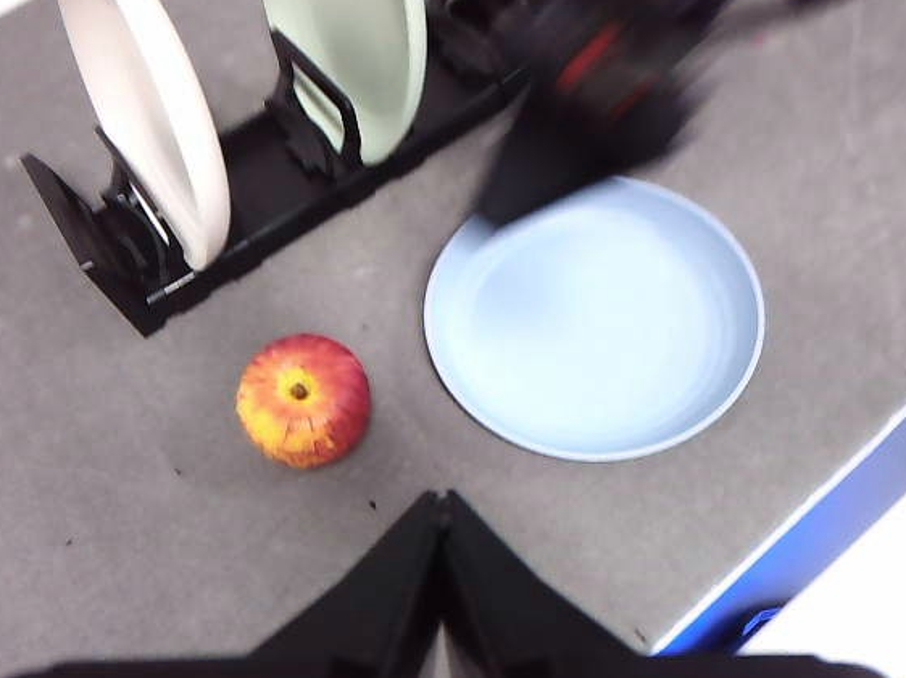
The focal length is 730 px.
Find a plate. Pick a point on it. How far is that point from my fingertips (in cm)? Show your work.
Where the fingertips would meet: at (445, 542), depth ≈ 12.3 cm
Plate: at (594, 329), depth ≈ 45.2 cm
Forward = object depth - fingertip depth = 45.2 - 12.3 = 32.9 cm
Right of the fingertips ≈ 9.5 cm
Down from the fingertips ≈ -5.3 cm
Total distance = sqrt(forward^2 + right^2 + down^2) = sqrt(32.9^2 + 9.5^2 + (-5.3)^2) = 34.7 cm
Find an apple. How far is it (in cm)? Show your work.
Pixel: (303, 393)
Opposite edges: (258, 353), (352, 446)
Size in the image = sqrt((352 - 258)^2 + (446 - 353)^2) = 132 px
Actual size ≈ 7.8 cm
Distance = focal length * actual size / size in the image = 730 * 7.8 / 132 = 43.1 cm
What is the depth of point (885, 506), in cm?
38.5
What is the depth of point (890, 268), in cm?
45.0
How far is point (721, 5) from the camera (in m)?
0.25
